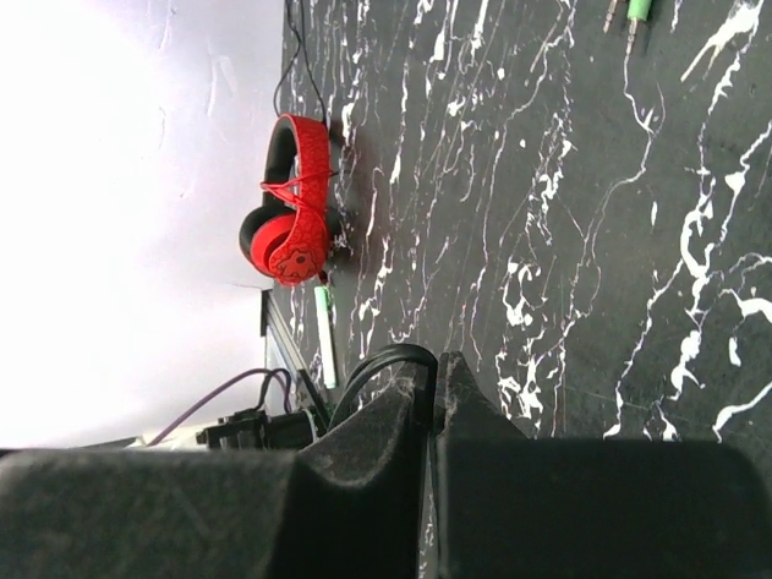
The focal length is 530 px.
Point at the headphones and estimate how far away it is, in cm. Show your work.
Pixel: (283, 235)
Endpoints: (282, 284), (290, 115)
Size in pixels = sqrt((290 - 282)**2 + (284 - 115)**2) = 169 px
Physical size ~ 18.1 cm
Distance from the camera = focal length * physical size / size in pixels = 530 * 18.1 / 169 = 56.8 cm
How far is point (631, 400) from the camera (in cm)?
26.0
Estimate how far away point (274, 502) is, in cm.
3.2
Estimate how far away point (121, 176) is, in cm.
71.4
